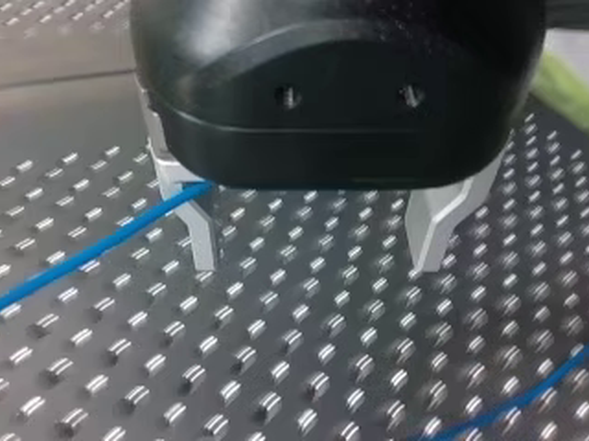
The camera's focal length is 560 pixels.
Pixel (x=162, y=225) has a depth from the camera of 24.5 cm.
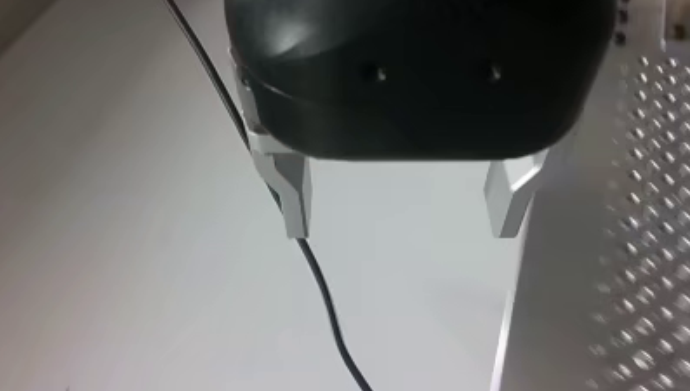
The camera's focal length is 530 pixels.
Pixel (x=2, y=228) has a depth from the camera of 48.6 cm.
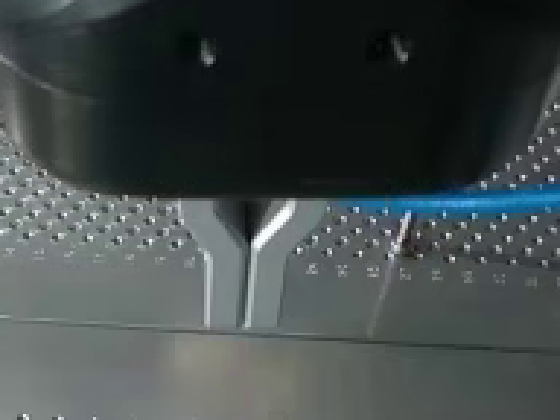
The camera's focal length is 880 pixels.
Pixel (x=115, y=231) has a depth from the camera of 58.8 cm.
